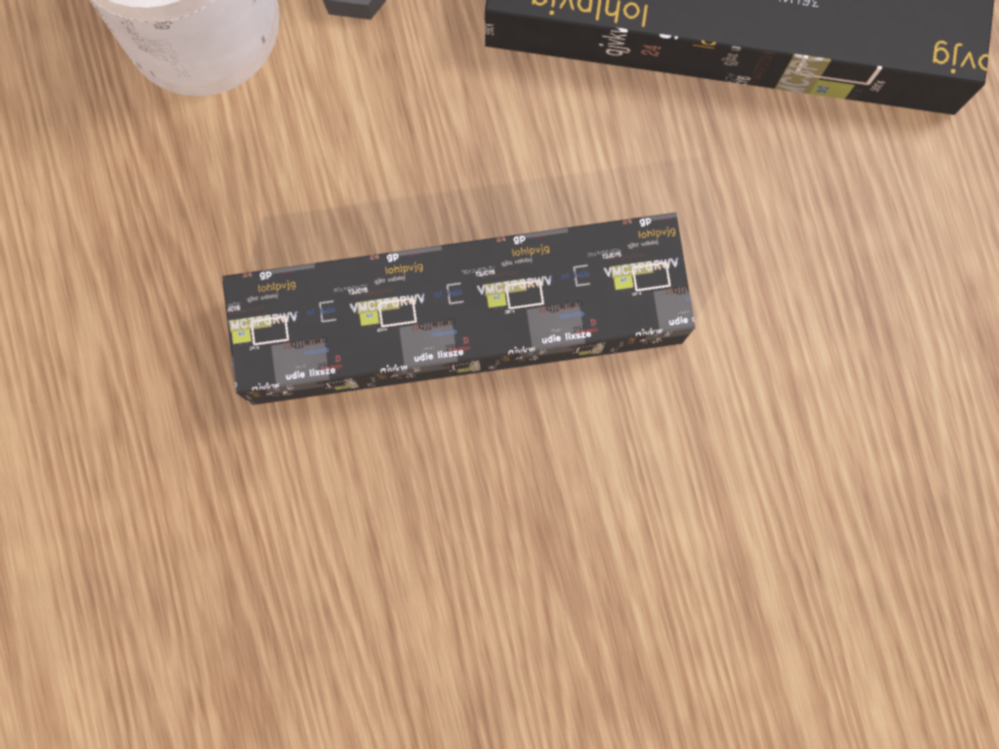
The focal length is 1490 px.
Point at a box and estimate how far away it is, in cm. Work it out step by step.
Pixel: (458, 309)
Opposite edges: (229, 341), (686, 276)
Size in pixels = sqrt((686 - 229)^2 + (341 - 276)^2) = 462 px
Real size: about 18.1 cm
Depth = focal length * real size / size in pixels = 1490 * 18.1 / 462 = 58.4 cm
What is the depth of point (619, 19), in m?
0.599
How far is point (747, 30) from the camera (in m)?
0.599
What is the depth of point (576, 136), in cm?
63.6
